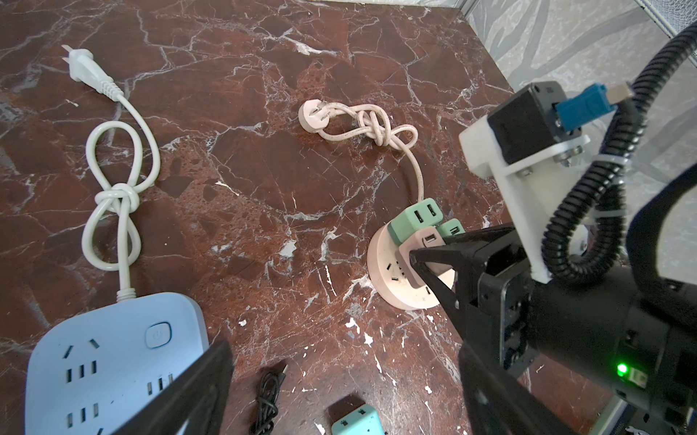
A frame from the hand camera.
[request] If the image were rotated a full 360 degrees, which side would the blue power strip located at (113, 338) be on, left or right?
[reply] left
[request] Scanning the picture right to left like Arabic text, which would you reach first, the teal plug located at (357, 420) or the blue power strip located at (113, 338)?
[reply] the teal plug
